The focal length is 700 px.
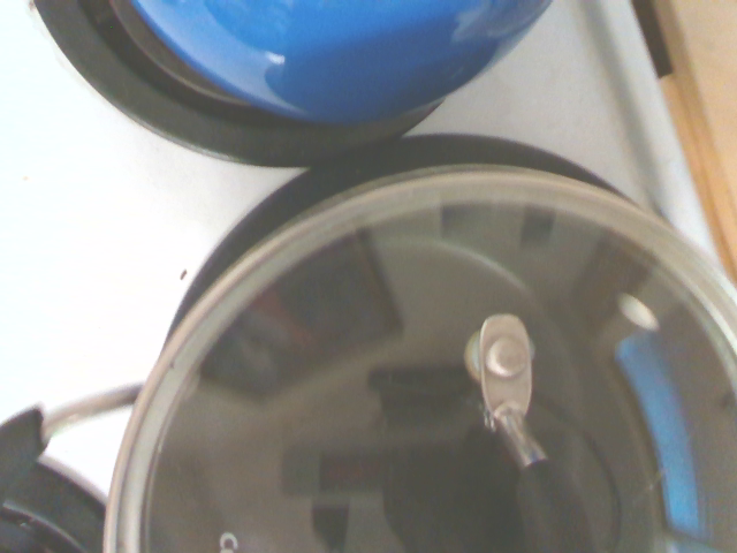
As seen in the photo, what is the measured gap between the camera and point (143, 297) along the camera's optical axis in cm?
26.7

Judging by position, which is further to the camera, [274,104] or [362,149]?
[362,149]

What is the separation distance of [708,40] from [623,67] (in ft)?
0.13

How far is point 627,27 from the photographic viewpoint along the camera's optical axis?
305mm

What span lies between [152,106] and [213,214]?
45mm

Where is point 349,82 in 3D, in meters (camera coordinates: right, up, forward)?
(-0.006, 0.055, 0.206)

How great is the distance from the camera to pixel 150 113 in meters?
0.26

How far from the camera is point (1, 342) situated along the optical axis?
0.26m

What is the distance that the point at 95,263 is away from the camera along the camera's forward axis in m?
0.26

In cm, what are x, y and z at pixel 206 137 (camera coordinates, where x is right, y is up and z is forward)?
(-6.2, 5.0, 26.6)

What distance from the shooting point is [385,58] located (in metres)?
0.20

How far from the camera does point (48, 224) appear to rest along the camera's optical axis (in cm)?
25.9

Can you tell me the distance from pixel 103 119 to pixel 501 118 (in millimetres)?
159

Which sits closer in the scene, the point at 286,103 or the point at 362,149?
the point at 286,103

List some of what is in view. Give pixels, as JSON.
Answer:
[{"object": "glass", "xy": [380, 392]}]

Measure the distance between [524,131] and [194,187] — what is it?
140mm

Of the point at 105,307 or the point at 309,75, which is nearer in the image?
the point at 309,75

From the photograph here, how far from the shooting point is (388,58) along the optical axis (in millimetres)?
199
